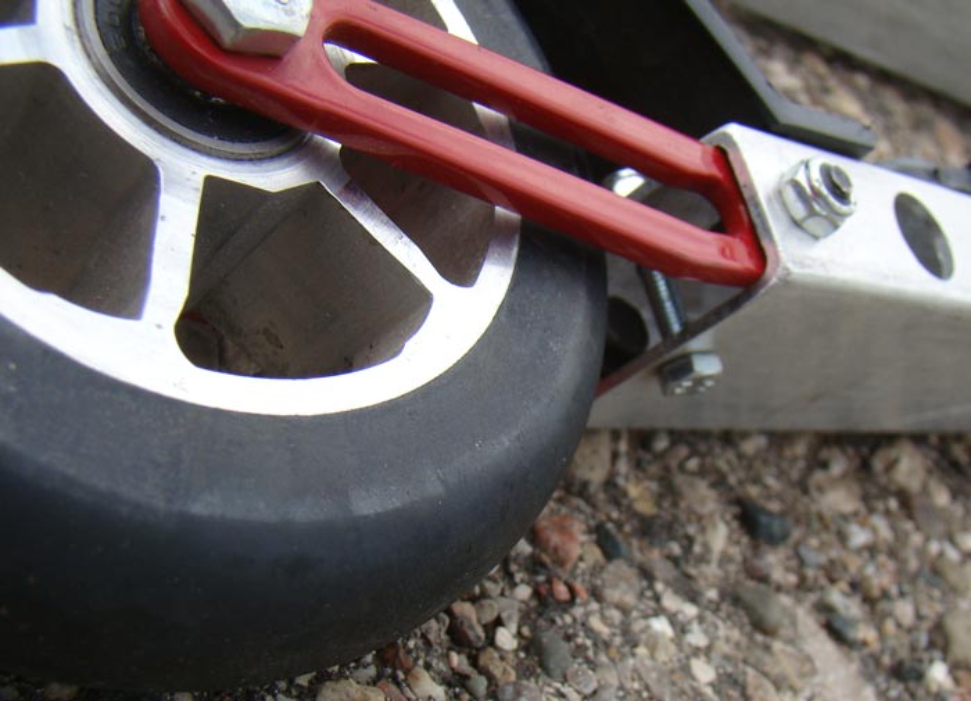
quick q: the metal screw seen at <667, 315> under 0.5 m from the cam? yes
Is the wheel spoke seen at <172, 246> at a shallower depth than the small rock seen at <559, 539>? yes
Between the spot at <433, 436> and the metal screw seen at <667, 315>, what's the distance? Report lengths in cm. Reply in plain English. The straight-line distance between the spot at <433, 436> and the metal screw seen at <667, 315> is 4.6 cm.
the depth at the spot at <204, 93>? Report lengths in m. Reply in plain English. The range from the camera to the spot at <204, 93> is 0.198 m.
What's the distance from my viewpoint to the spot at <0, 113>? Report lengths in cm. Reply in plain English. The spot at <0, 113> appears at a camera distance of 19.7 cm.
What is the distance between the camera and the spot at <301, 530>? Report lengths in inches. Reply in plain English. The spot at <301, 530> lies at roughly 6.9 in from the camera.
